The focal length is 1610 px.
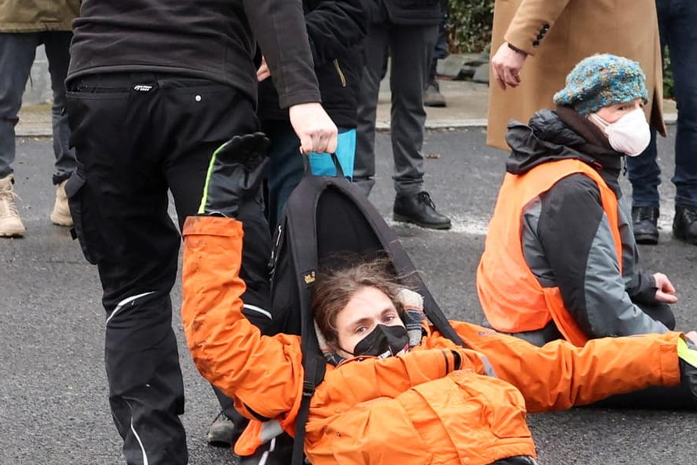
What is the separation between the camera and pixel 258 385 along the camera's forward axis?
144 inches

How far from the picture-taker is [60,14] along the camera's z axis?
655cm

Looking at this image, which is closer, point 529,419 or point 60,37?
point 529,419

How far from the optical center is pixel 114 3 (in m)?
3.78

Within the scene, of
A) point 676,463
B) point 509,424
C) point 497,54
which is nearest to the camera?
point 509,424

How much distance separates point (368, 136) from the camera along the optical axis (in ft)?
21.9

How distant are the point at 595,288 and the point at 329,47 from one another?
3.45 ft

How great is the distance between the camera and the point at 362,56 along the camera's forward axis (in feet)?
19.4

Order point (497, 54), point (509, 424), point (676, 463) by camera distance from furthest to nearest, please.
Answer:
point (497, 54), point (676, 463), point (509, 424)

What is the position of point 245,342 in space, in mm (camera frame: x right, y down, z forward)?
(-228, 244, 3611)

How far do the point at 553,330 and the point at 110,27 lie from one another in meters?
1.73

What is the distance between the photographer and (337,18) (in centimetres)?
473

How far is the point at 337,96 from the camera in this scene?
4999 millimetres

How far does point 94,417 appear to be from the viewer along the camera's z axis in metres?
4.72

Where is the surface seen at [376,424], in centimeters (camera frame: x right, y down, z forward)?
(6, 42, 356)

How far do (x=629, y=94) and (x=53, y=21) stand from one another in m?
2.66

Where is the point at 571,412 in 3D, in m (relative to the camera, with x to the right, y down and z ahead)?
(0.67, 0.54, 4.83)

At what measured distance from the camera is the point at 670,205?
7.69m

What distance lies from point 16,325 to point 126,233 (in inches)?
72.3

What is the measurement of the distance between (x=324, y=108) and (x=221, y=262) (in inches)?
57.3

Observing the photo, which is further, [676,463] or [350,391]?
[676,463]

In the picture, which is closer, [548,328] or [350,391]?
[350,391]

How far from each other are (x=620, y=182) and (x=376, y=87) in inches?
62.5
